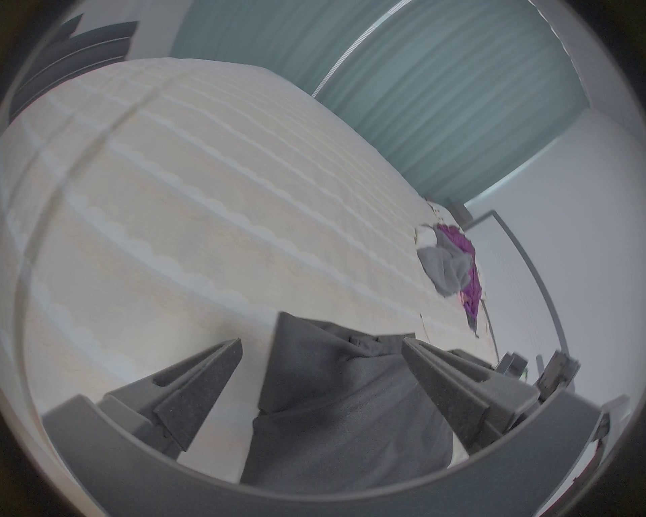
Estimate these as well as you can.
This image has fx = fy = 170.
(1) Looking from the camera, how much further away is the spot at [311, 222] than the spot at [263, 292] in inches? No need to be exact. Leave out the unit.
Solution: 3
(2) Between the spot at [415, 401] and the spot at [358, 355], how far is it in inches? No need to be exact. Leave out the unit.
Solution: 5
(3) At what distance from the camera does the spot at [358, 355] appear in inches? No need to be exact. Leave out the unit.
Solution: 6
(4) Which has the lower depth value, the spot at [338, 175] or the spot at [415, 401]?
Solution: spot at [415, 401]
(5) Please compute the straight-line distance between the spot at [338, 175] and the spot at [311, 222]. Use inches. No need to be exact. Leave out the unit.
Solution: 8
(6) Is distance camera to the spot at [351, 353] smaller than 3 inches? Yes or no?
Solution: no
